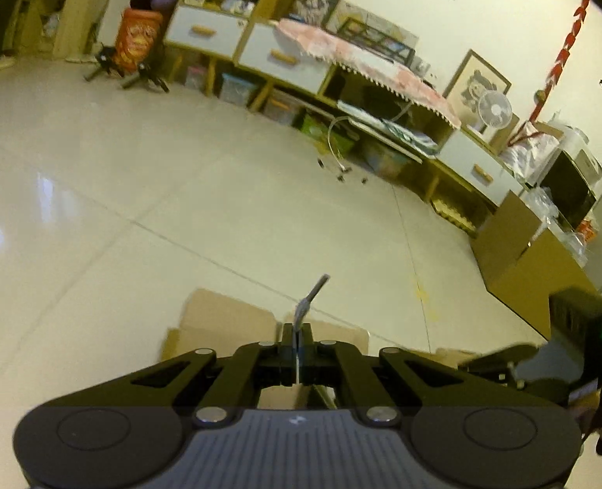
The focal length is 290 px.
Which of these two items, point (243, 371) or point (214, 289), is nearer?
point (243, 371)

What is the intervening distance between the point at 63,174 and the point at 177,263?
13.25 inches

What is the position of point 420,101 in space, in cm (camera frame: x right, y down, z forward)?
(47.9, -58.1, 100.0)

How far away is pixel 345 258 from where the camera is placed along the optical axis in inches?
24.57

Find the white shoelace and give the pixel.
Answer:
[309, 299]

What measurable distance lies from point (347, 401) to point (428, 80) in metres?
1.55

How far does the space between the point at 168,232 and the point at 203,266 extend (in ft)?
0.30

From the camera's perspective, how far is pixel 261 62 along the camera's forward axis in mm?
1028

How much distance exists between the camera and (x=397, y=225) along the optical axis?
92.1 cm

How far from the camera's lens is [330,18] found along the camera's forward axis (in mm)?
1093

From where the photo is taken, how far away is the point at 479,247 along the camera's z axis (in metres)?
1.07

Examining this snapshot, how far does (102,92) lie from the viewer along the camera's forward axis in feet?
2.67

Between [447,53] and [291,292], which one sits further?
[447,53]

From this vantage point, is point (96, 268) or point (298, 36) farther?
point (298, 36)

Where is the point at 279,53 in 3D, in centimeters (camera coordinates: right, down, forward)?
(-8.4, -78.1, 99.7)

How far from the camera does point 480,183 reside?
112.7cm

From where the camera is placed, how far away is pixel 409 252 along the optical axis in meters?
0.80

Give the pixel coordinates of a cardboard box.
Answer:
(531, 256)

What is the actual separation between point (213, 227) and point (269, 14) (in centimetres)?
111.1
